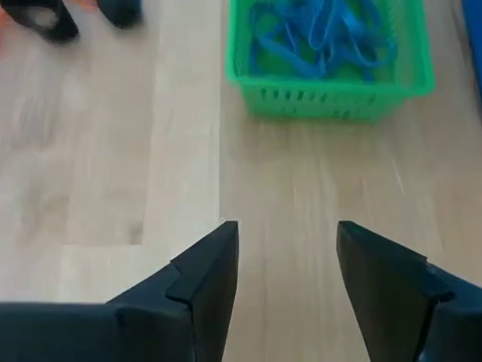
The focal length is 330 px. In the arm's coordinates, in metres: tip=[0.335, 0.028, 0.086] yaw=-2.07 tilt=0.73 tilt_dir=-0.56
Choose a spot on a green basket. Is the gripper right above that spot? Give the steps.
Green basket: pixel (341, 97)
Spot straight below the gripper: (270, 272)
Offset right in the image ≈ 0.037 m
Offset up in the image ≈ 0.089 m
Image right, in the arm's axes = (cos(yaw), sin(yaw)) = (cos(-2.07), sin(-2.07)) = (-0.479, -0.878)
Image up, in the arm's axes = (-sin(yaw), cos(yaw)) = (0.878, -0.479)
Move = offset right × image right + offset up × image up = 0.037 × (-0.479, -0.878) + 0.089 × (0.878, -0.479) = (0.060, -0.075) m
New position = tip + move = (0.335, 0.028) + (0.060, -0.075) = (0.395, -0.047) m
Distance to move = √(0.060² + (-0.075)²) = 0.096 m
Lined up (within 0.02 m)? 0.096 ≥ 0.02, so no
